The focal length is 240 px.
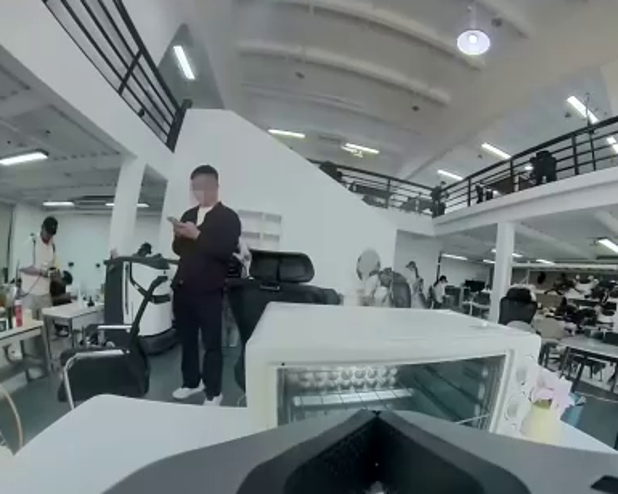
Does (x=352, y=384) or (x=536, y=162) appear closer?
(x=352, y=384)

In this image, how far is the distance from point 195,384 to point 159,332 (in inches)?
50.33

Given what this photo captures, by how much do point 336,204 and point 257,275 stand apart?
10.986ft

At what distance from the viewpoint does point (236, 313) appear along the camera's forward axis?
133.8 cm

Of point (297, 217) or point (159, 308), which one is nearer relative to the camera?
point (159, 308)

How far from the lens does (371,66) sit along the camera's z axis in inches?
216.53

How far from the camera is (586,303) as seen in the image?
2050 millimetres

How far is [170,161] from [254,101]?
4365 millimetres

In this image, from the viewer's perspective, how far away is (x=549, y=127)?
14.026 ft

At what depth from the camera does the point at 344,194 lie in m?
4.448

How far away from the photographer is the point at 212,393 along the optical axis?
1757mm

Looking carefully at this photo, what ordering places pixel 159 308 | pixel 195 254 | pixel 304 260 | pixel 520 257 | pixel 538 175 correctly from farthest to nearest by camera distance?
pixel 520 257 → pixel 538 175 → pixel 159 308 → pixel 195 254 → pixel 304 260

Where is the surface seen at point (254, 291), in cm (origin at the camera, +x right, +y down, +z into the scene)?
(-27.7, 21.5, 123.4)

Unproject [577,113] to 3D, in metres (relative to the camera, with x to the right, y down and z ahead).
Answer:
(6.066, -3.772, 3.414)

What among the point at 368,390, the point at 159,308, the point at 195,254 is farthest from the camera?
the point at 159,308

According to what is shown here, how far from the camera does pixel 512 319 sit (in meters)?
2.276

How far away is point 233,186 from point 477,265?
7.963 m

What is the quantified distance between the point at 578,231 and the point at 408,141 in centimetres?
618.8

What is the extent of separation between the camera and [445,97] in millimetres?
5680

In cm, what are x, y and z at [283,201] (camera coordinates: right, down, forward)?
(-43.4, -76.1, 418.9)

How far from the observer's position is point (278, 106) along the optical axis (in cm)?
740.4

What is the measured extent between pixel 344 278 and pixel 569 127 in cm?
714.9

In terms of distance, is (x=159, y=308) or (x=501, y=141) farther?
(x=501, y=141)
